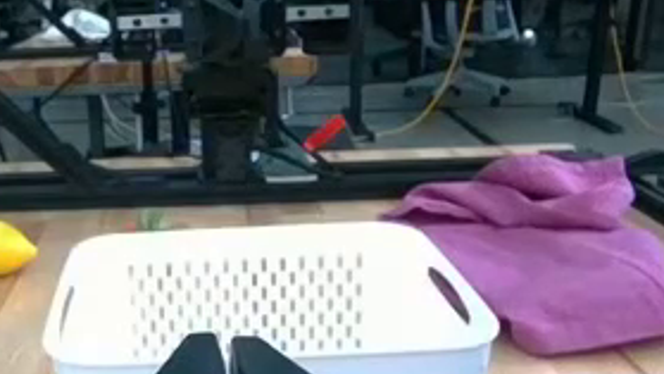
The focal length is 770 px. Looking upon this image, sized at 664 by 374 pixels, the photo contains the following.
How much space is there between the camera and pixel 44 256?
617mm

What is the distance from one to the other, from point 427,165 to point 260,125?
18.6 cm

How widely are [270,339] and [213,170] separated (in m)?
0.335

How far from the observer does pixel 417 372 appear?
0.321 meters

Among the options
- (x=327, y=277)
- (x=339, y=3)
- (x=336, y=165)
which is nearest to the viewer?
(x=327, y=277)

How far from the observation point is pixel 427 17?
425.8 cm

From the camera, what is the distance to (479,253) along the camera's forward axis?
63.2 centimetres

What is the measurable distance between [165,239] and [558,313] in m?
0.247

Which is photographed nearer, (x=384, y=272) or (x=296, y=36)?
(x=384, y=272)

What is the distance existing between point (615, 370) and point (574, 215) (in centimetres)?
18.8

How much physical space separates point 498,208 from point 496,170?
0.040 meters

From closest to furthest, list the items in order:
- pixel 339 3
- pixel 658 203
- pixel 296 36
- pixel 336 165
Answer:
pixel 339 3
pixel 296 36
pixel 658 203
pixel 336 165

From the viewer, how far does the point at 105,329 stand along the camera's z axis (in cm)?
42.0

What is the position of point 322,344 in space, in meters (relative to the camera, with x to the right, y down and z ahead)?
(-0.007, 0.093, 0.466)

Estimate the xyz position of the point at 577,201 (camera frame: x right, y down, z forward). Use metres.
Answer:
(0.189, 0.013, 0.665)

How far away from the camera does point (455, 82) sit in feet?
15.389

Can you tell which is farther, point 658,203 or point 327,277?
point 658,203

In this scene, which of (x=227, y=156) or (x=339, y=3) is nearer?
(x=339, y=3)

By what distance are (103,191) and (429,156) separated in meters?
0.355

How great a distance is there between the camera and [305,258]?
1.488ft

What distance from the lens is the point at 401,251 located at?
0.454 meters

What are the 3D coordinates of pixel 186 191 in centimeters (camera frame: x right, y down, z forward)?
(-14.3, 0.4, 75.4)

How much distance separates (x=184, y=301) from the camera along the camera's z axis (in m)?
0.444
